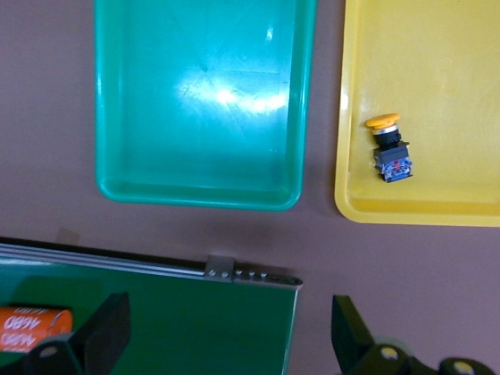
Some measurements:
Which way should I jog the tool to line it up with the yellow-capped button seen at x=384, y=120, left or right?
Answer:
Right!
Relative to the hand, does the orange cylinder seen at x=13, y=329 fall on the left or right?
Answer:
It's left for the orange cylinder seen at x=13, y=329.
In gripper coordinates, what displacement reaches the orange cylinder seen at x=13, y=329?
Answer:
In the end effector's own frame, reaching the orange cylinder seen at x=13, y=329 takes a move of 25.4 centimeters to the left, 13.0 centimeters down and 20.1 centimeters forward.
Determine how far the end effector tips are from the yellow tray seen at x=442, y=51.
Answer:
About 40.8 centimeters straight-line.
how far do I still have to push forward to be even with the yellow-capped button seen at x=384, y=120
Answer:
Around 24.6 centimeters to go.
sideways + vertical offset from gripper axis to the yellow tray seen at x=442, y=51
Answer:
The sideways and vertical offset from the gripper's axis to the yellow tray seen at x=442, y=51 is 24.0 centimeters to the right and 18.4 centimeters up.
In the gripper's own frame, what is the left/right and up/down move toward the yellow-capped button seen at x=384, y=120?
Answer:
The gripper should go 16.1 centimeters to the right and 9.8 centimeters up.
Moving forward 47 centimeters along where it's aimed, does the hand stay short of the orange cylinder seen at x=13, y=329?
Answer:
No
